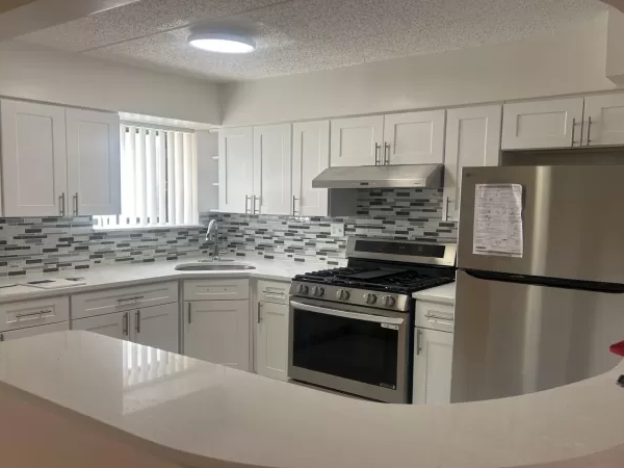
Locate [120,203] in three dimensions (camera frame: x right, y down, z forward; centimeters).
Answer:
(-138, -22, 393)

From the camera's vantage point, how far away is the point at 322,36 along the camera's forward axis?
119 inches

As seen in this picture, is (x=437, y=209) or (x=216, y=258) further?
(x=216, y=258)

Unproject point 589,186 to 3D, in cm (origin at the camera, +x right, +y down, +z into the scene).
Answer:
(125, -21, 238)

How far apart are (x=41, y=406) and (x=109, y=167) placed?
2803mm

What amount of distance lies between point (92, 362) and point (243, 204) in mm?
2984

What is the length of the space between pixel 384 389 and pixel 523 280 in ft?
3.63

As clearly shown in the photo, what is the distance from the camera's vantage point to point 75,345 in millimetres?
1725

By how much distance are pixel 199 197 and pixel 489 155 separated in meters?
2.56

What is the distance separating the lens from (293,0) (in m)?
2.45

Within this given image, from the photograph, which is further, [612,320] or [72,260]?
[72,260]

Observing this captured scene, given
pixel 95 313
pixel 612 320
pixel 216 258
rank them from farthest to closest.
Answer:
pixel 216 258, pixel 95 313, pixel 612 320

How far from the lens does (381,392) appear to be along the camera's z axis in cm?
321

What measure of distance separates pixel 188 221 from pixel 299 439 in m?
3.92

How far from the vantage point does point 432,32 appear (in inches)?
115

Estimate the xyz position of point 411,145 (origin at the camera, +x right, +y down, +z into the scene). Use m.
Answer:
(0.65, -0.58, 3.49)

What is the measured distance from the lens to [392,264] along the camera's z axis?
153 inches

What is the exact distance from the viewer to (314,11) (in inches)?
103

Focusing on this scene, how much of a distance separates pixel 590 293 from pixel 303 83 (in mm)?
2514

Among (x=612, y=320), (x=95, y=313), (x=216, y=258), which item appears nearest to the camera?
(x=612, y=320)

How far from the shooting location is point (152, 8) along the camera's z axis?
262cm

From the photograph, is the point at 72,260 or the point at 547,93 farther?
the point at 72,260

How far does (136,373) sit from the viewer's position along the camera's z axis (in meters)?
1.44
